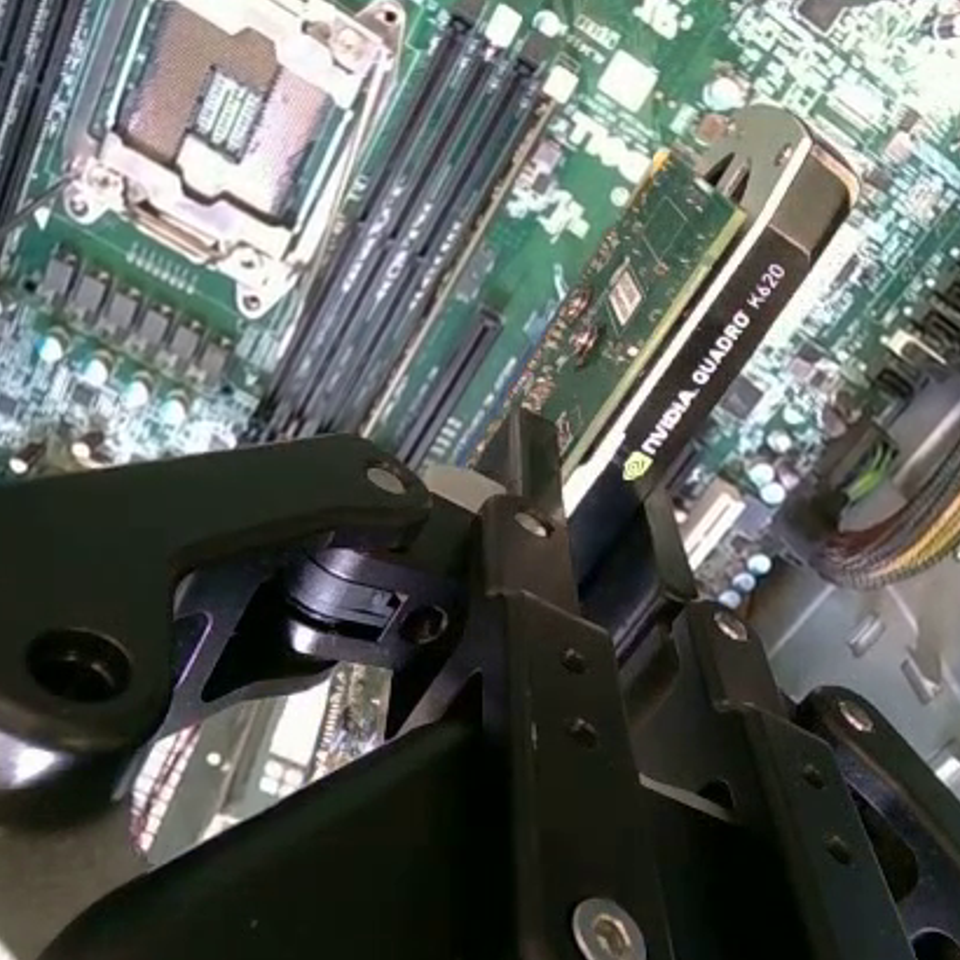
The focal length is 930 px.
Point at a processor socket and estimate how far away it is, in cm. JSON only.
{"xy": [251, 94], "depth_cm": 26.3}
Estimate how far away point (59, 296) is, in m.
0.290
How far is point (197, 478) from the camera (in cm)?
9.0
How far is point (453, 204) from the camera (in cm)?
28.0
